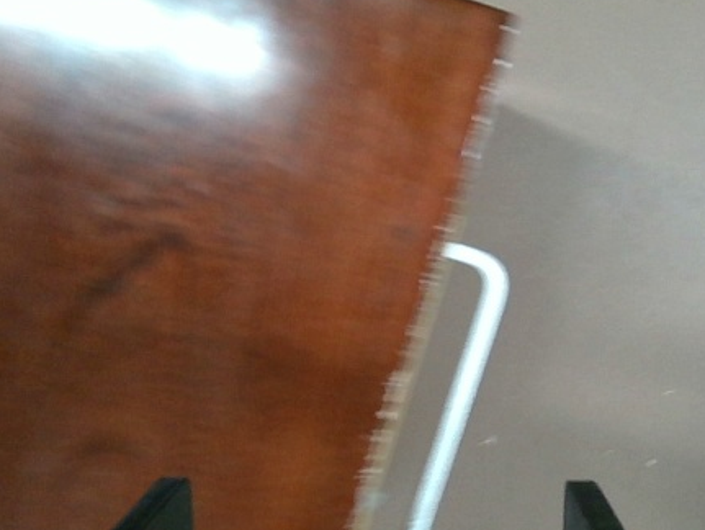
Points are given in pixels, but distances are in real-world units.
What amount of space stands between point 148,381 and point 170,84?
4.56 inches

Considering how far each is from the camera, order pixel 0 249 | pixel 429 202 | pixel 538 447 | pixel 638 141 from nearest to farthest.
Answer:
pixel 429 202 → pixel 0 249 → pixel 638 141 → pixel 538 447

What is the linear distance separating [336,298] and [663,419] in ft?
1.041

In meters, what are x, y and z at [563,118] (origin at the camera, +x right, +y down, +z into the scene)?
(0.146, -0.101, 0.426)

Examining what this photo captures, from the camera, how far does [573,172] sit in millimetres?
429

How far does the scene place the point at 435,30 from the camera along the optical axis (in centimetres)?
23.1

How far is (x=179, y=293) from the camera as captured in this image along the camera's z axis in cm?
25.4

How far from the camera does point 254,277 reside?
9.83 inches

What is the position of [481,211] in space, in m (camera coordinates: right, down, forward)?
(0.091, -0.037, 0.440)

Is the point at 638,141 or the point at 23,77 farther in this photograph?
the point at 638,141

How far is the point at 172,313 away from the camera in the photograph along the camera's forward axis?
255 millimetres

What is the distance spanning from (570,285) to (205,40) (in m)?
0.303

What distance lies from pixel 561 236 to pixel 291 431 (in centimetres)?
26.3

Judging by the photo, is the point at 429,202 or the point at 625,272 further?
the point at 625,272

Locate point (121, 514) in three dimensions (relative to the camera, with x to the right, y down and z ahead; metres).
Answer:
(-0.094, 0.103, 0.269)

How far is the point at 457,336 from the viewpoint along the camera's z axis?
453mm

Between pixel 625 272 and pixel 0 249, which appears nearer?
pixel 0 249

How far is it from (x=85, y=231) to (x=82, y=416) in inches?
2.95

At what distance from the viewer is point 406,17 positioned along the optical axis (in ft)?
0.761

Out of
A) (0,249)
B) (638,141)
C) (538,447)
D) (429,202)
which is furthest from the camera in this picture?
(538,447)

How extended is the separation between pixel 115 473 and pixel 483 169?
0.296 m

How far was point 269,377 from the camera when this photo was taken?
0.254 meters

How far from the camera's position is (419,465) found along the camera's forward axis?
468mm
